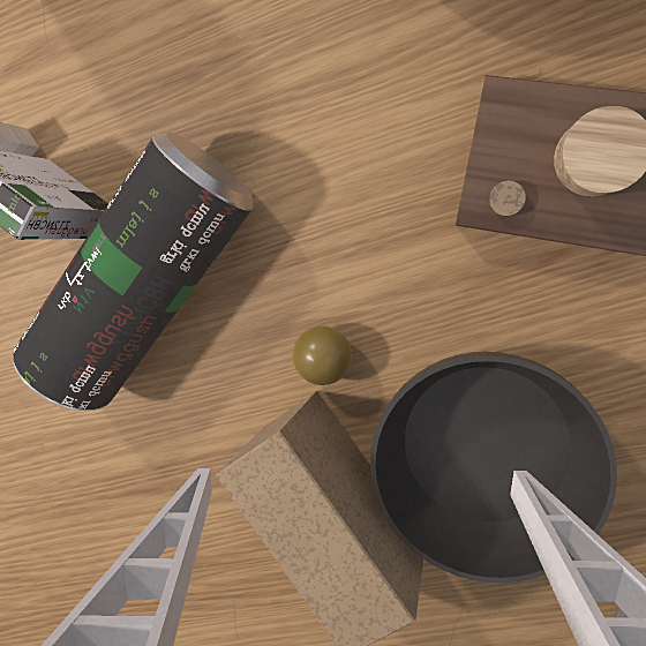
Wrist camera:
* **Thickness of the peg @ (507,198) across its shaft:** 1.4 cm
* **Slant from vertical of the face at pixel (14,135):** 0°
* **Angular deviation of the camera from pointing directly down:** 16°
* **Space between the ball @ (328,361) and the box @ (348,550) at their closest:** 0.8 cm
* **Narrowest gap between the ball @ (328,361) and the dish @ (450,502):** 2.5 cm
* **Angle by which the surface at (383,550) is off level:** 90°
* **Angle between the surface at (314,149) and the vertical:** 90°
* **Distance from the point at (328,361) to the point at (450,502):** 9.3 cm
